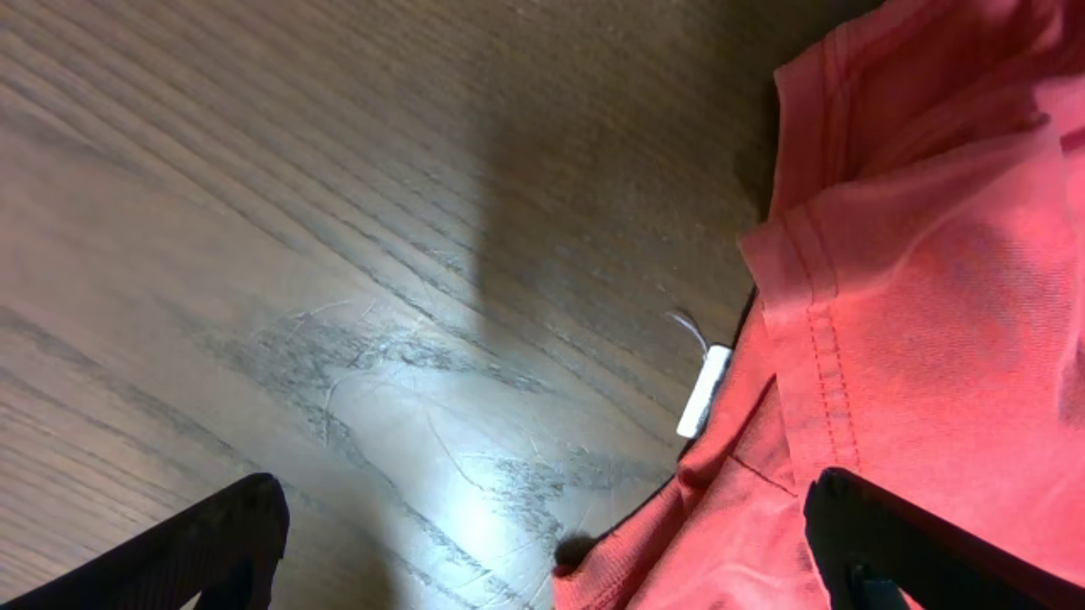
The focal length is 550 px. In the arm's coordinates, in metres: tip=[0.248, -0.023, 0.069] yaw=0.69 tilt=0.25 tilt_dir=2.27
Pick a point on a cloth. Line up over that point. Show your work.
Cloth: at (906, 380)
Going straight down, the gripper lands at: (544, 360)
Gap right in the image ~ 0.098 m
Gap up in the image ~ 0.004 m
Image right, in the arm's axes = (cos(yaw), sin(yaw)) = (cos(0.69), sin(0.69)) = (0.771, 0.637)
Image up, in the arm's axes = (-sin(yaw), cos(yaw)) = (-0.637, 0.771)
Move = gap right * image right + gap up * image up = 0.098 * (0.771, 0.637) + 0.004 * (-0.637, 0.771) = (0.073, 0.066) m
New position = tip + move = (0.248, -0.023) + (0.073, 0.066) = (0.321, 0.043) m
Distance to move = sqrt(0.073**2 + 0.066**2) = 0.098 m
Already lined up (within 0.02 m)? 0.098 >= 0.02, so no
